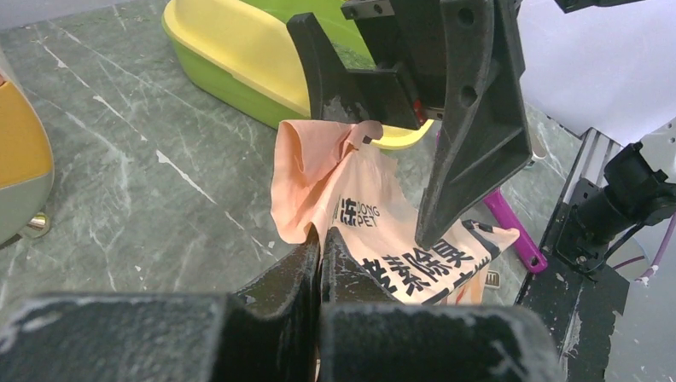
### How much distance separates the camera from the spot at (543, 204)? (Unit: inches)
It's about 22.1 inches away.

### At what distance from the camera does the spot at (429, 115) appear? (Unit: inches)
Depth: 9.8 inches.

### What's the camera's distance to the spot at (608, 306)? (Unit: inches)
Roughly 18.6 inches.

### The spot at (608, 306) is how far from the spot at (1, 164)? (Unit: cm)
Roughly 64.6 centimeters.

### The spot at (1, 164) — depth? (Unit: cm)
Close to 25.0 centimeters.

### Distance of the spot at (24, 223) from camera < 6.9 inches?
no

